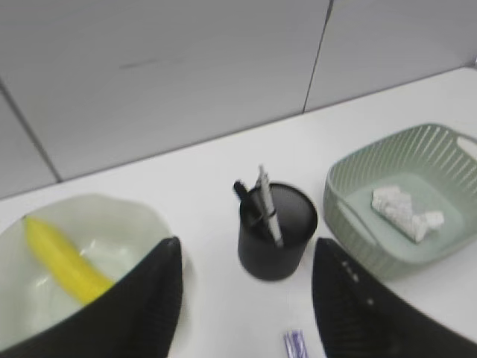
- The pen holder @ [270, 259] on the left side of the tool?
1. Yes 2. No
- 2
- how far ahead of the gripper tips is the pen holder @ [270, 259] along its axis
1. 683 mm 2. 310 mm 3. 209 mm 4. 460 mm
- 3
